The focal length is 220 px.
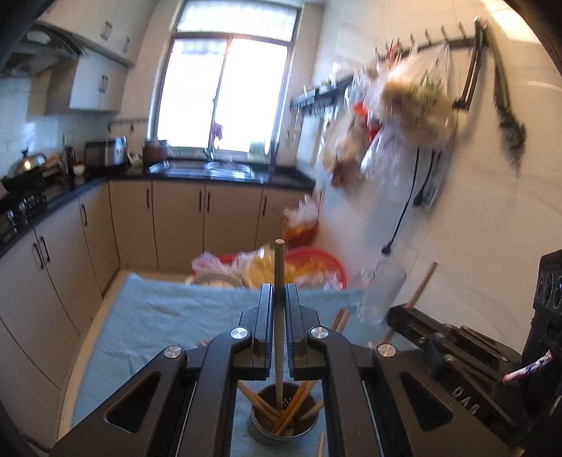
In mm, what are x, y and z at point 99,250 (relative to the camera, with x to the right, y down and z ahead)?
(-1196, 104, 1064)

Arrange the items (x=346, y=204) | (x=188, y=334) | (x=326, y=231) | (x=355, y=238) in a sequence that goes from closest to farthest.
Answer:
(x=188, y=334)
(x=355, y=238)
(x=346, y=204)
(x=326, y=231)

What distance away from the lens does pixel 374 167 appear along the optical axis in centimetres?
61.4

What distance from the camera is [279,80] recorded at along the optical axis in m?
1.585

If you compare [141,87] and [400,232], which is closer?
[400,232]

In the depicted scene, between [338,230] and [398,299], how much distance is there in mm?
526

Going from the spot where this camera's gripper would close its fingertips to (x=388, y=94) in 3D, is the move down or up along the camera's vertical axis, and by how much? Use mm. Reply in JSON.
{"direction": "up", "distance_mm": 385}

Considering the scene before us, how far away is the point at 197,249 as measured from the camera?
4.814 ft

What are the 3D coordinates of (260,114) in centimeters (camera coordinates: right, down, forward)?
(-17.1, -106.3, 170.5)

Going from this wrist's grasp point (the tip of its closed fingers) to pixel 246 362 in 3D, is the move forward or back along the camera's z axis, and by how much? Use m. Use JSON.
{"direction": "back", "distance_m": 0.062}

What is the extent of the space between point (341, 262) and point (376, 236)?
28.2 cm

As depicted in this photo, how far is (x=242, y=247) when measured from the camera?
1.526 meters

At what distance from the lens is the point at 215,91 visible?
1.539 m

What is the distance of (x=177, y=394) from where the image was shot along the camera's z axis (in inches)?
2.00

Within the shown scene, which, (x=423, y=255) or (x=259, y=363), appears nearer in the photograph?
(x=259, y=363)

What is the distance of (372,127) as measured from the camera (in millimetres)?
638

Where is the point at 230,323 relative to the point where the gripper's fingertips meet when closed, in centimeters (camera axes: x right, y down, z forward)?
(-10.4, 15.4, 29.2)

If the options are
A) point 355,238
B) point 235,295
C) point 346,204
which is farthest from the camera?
point 346,204

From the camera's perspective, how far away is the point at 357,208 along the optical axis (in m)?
0.917

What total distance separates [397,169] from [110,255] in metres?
1.771

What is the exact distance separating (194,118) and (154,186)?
825 mm

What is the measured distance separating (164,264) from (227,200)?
2.323 feet

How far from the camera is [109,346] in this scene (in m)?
0.272

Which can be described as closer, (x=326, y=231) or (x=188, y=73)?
(x=326, y=231)

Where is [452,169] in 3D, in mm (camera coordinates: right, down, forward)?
(479, -180, 437)

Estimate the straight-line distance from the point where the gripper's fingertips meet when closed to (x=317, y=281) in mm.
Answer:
795

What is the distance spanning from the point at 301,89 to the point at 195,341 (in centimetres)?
194.8
